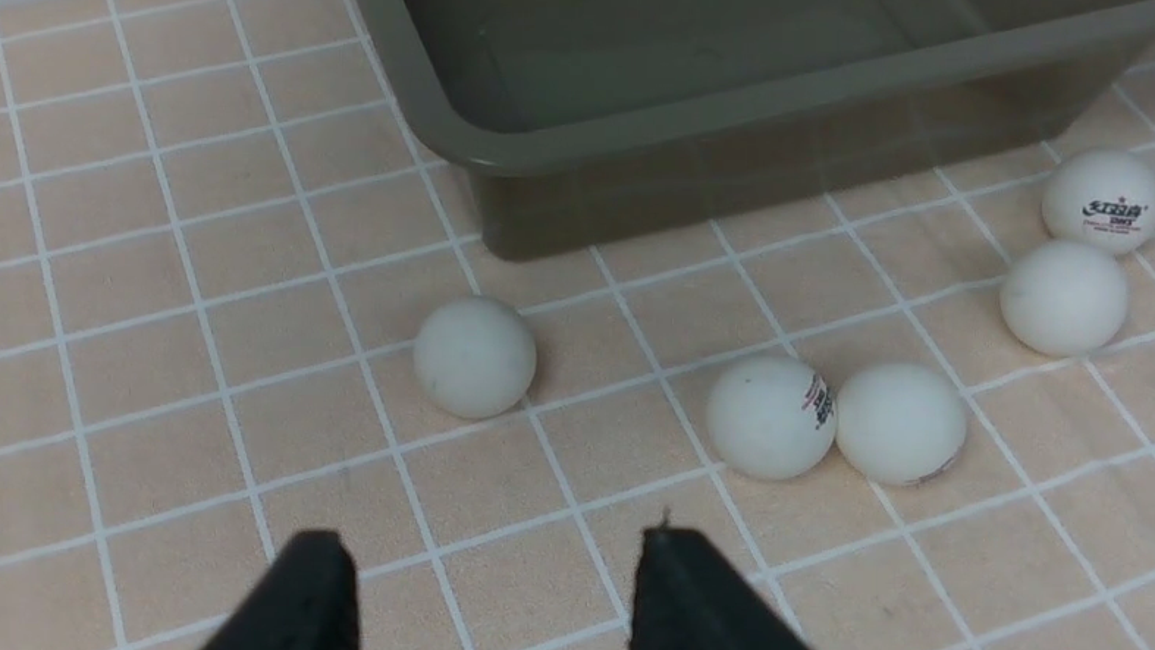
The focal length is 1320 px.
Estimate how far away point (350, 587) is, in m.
0.105
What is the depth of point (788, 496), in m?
0.428
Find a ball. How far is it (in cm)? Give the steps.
Location: (474, 345)
Edge pixels: (414, 358), (536, 358)
Size in pixels = 536 - 414 = 122 px
True size ≈ 3.9 cm
Depth = focal length × true size / size in pixels = 1320 × 3.9 / 122 = 42.2 cm
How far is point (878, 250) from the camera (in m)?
0.494
